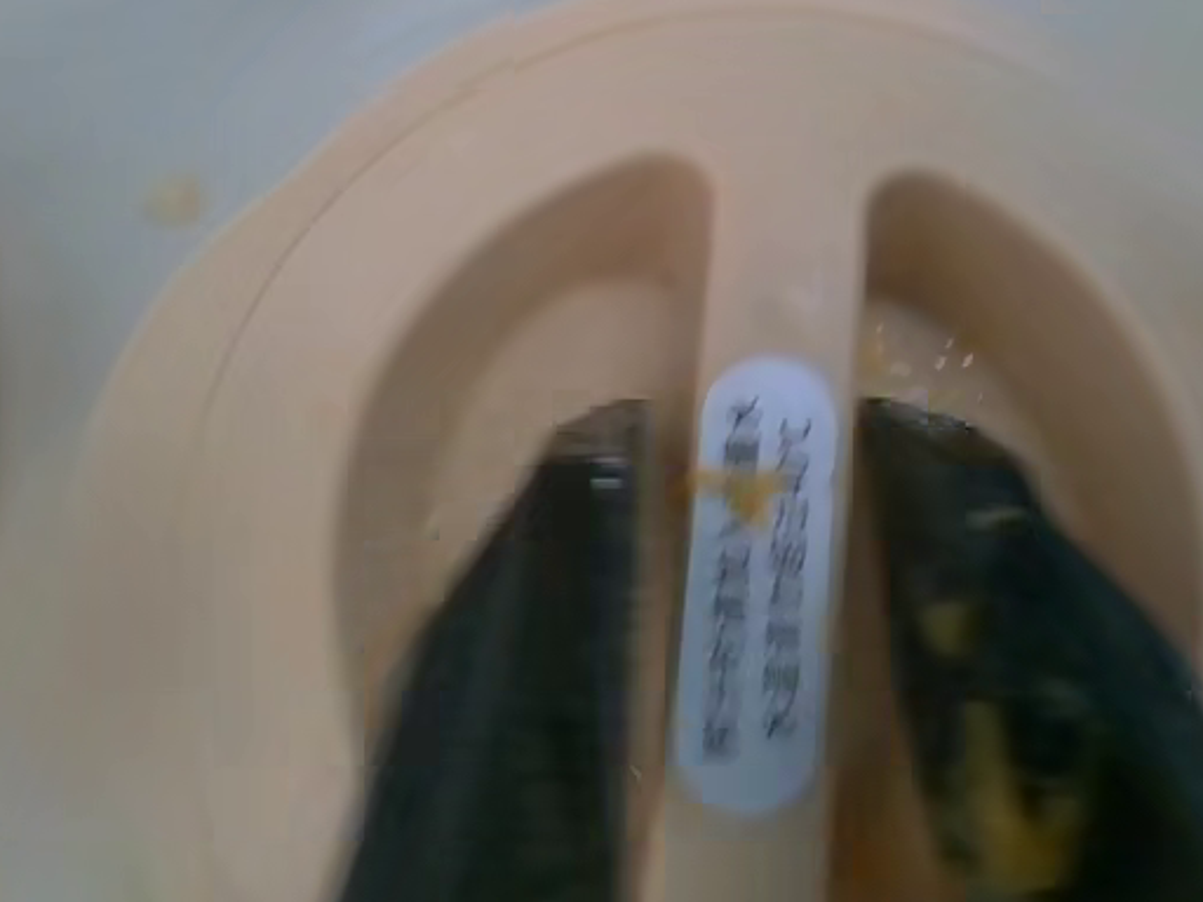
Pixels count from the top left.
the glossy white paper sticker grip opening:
0.5 inches.
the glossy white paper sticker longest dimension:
1.6 inches.
